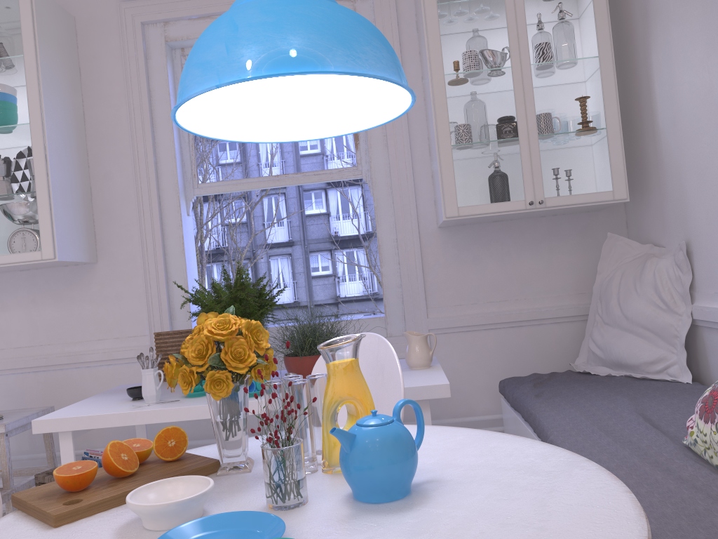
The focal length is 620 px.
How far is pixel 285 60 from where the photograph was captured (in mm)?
1199

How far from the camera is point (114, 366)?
129 inches

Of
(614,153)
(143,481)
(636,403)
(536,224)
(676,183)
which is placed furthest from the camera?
(536,224)

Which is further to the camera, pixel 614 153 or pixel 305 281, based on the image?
pixel 305 281

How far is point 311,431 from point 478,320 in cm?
201

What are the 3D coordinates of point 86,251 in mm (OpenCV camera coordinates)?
(-1393, -91, 3180)

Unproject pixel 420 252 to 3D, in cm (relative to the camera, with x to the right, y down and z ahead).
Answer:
(31, -9, 317)

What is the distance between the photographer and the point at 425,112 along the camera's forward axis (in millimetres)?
3193

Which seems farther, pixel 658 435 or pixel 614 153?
pixel 614 153

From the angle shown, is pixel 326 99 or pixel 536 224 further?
pixel 536 224

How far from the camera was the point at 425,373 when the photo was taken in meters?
2.42

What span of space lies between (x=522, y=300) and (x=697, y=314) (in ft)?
2.85

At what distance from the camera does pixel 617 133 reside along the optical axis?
108 inches

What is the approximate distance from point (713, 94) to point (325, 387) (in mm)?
1839

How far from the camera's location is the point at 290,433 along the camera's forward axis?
108 centimetres

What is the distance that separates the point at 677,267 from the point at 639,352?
0.38m

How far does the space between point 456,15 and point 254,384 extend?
6.03ft

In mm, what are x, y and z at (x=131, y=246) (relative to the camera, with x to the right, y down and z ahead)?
(-1199, -120, 3276)

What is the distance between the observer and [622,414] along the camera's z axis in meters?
2.03

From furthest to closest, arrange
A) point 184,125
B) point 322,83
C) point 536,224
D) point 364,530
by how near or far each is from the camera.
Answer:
point 536,224 → point 322,83 → point 184,125 → point 364,530

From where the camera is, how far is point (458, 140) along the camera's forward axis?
2790 mm

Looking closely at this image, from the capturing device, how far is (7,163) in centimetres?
291

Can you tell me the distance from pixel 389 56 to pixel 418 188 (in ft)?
6.16
